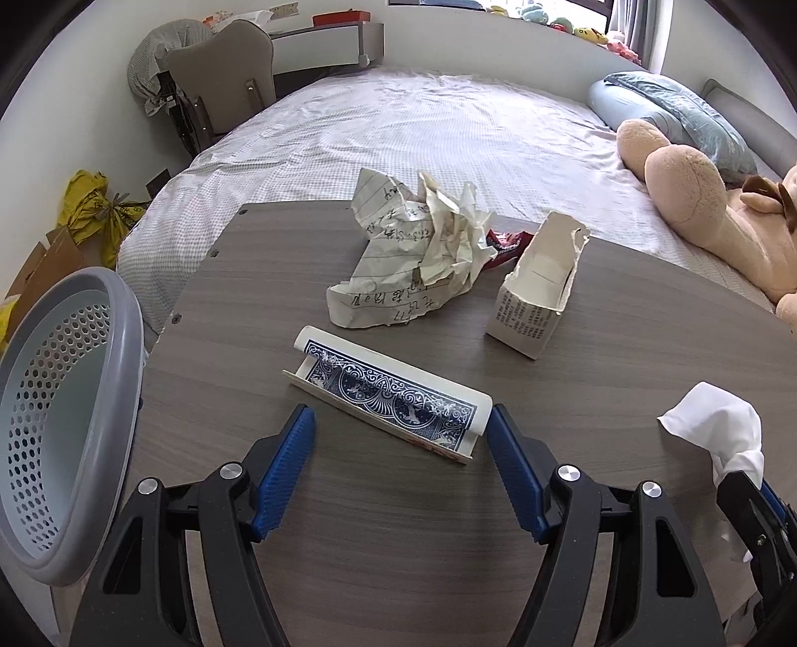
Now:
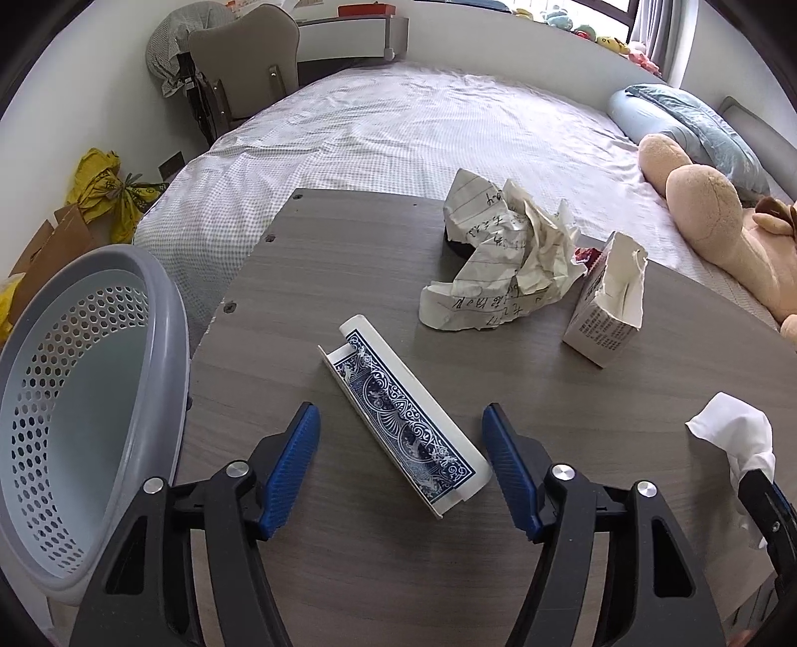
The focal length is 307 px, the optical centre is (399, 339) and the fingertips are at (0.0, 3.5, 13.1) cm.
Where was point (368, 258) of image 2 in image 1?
[313, 265]
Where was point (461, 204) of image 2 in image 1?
[363, 202]
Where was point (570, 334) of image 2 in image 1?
[490, 324]
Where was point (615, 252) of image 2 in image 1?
[548, 232]
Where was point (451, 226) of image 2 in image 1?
[359, 226]
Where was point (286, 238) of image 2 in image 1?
[231, 252]
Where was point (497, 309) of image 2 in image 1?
[401, 303]
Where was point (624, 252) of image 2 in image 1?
[562, 232]
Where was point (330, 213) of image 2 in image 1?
[272, 225]
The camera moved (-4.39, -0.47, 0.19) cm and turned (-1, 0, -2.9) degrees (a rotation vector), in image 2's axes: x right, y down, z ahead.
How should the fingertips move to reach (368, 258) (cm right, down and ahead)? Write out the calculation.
In image 1: (313, 265)
Lens distortion: too large to triangulate
Estimated depth: about 17.2 cm
Right of the camera: about -1.8 cm
Down from the camera: about -4.7 cm
From the fingertips = (right, down, depth) - fingertips = (-1.8, -4.7, 17.2) - (0.0, 3.5, 13.1) = (-1.8, -8.2, 4.1) cm
Would closing now pinch that exact spot? no
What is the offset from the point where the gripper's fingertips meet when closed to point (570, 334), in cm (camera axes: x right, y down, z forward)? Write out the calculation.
In image 1: (490, 324)
Lens distortion: too large to triangulate
Estimated depth: about 14.1 cm
Right of the camera: about 8.8 cm
Down from the camera: about -0.3 cm
From the fingertips = (right, down, depth) - fingertips = (8.8, -0.3, 14.1) - (0.0, 3.5, 13.1) = (8.8, -3.8, 1.0) cm
Would closing now pinch that exact spot? no
